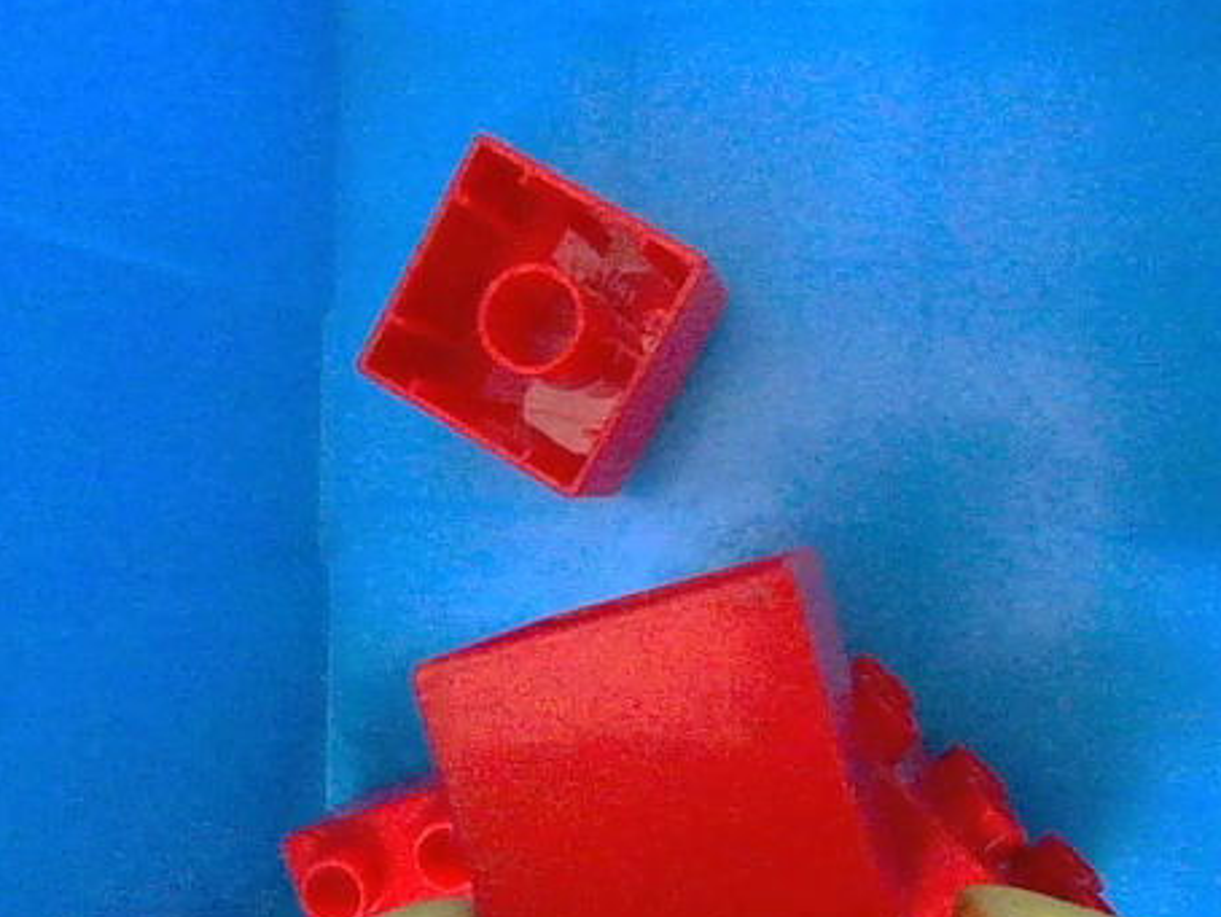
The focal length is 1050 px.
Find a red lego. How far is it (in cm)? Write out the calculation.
Pixel: (549, 318)
Opposite edges: (415, 253), (672, 395)
Size in the image = √((672 - 415)² + (395 - 253)²) = 294 px
Actual size ≈ 3.6 cm
Depth = focal length · actual size / size in the image = 1050 · 3.6 / 294 = 12.9 cm
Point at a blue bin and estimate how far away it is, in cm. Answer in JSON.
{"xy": [1133, 229], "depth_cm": 13.3}
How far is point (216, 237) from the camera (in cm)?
12.4
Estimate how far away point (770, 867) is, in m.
0.080
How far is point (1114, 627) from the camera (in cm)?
13.7
